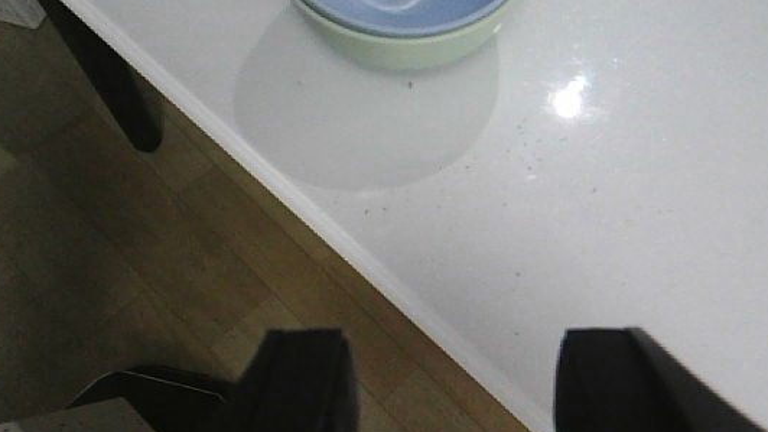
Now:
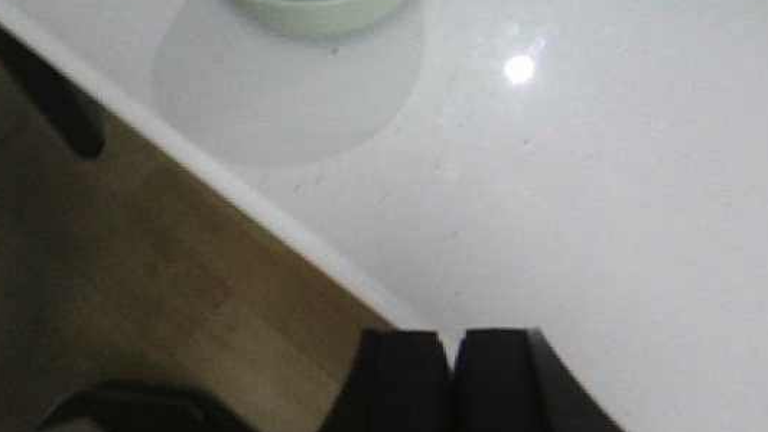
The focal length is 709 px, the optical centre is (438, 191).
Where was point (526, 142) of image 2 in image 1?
[589, 191]
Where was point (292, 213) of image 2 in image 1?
[358, 238]
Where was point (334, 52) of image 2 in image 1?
[410, 86]
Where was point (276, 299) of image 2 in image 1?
[313, 304]
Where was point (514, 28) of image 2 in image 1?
[587, 77]
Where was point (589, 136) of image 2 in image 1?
[653, 191]
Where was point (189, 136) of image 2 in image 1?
[268, 155]
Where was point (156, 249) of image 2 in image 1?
[203, 243]
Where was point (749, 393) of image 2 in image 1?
out of view
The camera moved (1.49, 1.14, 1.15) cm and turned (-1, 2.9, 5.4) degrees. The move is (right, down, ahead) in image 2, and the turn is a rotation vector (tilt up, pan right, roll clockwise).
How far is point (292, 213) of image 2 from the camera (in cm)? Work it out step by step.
In image 1: (358, 238)
Lens distortion: small
Corrected for the turn = (358, 238) rotated by (1, -2.9, -5.4) degrees = (326, 235)
Disparity in x = 326 − 292 = 34 px
Pixels from centre = 326 − 438 = -112 px
Depth = (focal length × move right − pixels from centre × move ahead) ÷ disparity = (709 × 1.49 − (-112) × 1.15) ÷ 34 = (1056.41 − (-128.8)) ÷ 34 = 1185.21 ÷ 34 = 34.9 cm
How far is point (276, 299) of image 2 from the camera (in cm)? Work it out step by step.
In image 1: (313, 304)
Lens distortion: small
Corrected for the turn = (313, 304) rotated by (1, -2.9, -5.4) degrees = (287, 305)
Disparity in x = 287 − 276 = 11 px
Pixels from centre = 287 − 438 = -151 px
Depth = (focal length × move right − pixels from centre × move ahead) ÷ disparity = (709 × 1.49 − (-151) × 1.15) ÷ 11 = (1056.41 − (-173.65)) ÷ 11 = 1230.06 ÷ 11 = 111.8 cm
